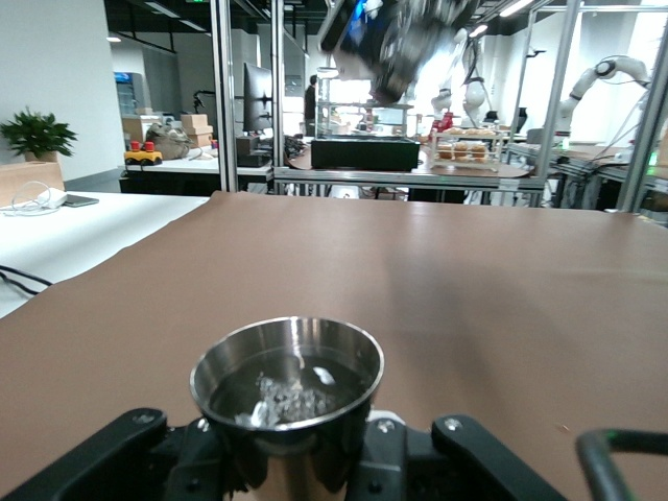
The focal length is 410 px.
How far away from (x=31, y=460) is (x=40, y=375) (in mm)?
120

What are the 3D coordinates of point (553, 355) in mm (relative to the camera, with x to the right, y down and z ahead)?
(245, 113, 454)

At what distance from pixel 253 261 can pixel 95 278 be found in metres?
0.243

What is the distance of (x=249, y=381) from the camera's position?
0.522ft

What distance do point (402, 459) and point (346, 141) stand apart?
1.716 meters

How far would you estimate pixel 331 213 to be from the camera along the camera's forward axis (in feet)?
3.405

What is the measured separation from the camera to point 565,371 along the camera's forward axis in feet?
1.401

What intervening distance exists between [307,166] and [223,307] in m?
1.394

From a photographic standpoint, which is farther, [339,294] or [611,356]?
[339,294]

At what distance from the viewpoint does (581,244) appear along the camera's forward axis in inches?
33.29

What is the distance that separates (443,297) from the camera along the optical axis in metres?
0.589

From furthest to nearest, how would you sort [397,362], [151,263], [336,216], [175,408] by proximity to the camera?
[336,216], [151,263], [397,362], [175,408]

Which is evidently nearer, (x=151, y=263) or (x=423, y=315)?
(x=423, y=315)

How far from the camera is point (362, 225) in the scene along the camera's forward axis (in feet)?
3.049

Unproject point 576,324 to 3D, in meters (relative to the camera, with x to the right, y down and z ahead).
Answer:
(0.313, 0.090, 0.524)

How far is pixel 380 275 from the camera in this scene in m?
0.664

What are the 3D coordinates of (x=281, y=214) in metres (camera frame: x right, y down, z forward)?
(-0.140, -0.102, 1.013)

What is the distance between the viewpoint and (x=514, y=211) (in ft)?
3.685

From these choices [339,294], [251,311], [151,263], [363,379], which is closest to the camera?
[363,379]

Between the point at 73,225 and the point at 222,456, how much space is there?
0.979 metres

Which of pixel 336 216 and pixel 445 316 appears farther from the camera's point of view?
pixel 336 216

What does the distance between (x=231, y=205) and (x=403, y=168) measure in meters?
0.945

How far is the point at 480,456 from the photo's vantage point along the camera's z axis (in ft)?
0.374
